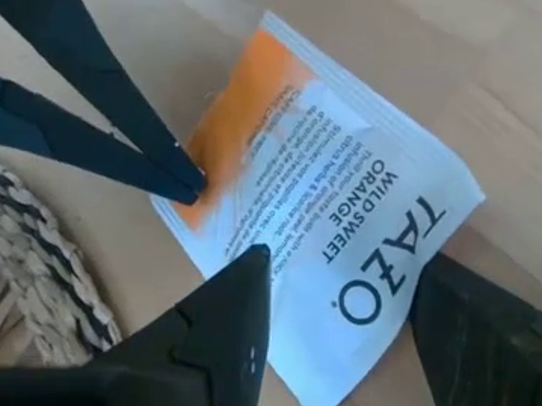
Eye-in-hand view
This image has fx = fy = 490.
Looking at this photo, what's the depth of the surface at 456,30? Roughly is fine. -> about 4 inches
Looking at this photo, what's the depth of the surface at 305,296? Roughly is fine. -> about 5 inches
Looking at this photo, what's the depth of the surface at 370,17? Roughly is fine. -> about 5 inches
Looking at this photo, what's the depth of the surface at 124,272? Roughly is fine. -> about 6 inches
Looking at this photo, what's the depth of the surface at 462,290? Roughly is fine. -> about 3 inches
